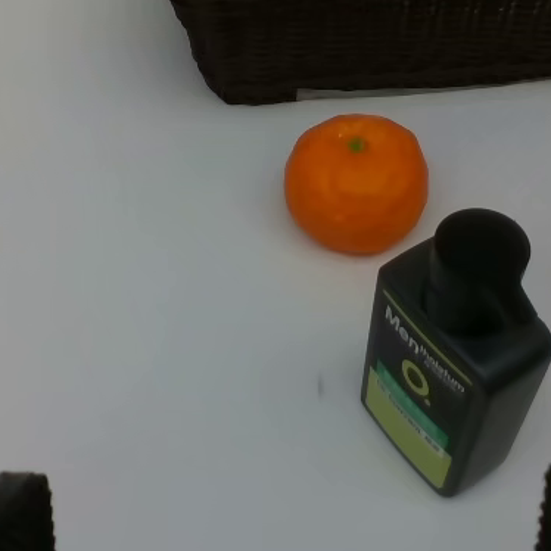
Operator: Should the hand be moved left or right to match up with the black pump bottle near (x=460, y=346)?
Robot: Easy: right.
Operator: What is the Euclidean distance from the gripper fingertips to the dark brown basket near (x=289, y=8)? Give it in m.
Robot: I'd put it at 0.389 m.
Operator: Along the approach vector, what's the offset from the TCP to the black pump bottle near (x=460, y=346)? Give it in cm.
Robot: 17.9 cm more.
